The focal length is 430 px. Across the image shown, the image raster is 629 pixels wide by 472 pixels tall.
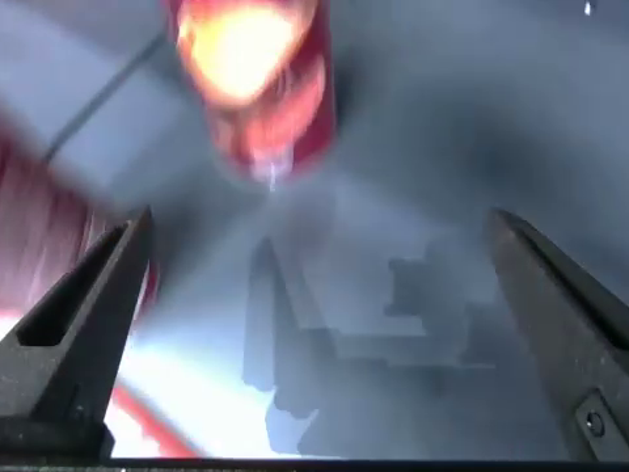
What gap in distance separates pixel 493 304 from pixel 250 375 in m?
0.106

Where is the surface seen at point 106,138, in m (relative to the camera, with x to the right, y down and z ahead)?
(-0.115, -0.054, 0.232)

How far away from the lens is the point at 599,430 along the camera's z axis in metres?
0.082

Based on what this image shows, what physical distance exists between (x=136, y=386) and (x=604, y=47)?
0.292 m

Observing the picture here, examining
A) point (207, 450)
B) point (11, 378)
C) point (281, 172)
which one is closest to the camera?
point (11, 378)

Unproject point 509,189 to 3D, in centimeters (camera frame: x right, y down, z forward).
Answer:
(9.1, -2.2, 21.1)

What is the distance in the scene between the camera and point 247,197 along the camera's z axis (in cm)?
21.2

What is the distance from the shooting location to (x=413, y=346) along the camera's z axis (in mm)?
181

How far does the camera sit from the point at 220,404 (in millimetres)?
173

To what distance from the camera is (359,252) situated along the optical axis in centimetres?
19.9

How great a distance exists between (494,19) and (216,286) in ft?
0.715

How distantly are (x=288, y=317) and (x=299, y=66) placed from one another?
0.337 ft

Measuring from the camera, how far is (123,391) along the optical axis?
0.177 m

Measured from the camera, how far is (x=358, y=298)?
190 millimetres

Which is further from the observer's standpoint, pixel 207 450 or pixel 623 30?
pixel 623 30

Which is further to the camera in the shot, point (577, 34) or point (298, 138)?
point (577, 34)

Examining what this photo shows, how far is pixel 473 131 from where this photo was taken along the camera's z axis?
0.225m

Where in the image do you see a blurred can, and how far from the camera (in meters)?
[253,79], 0.160 meters
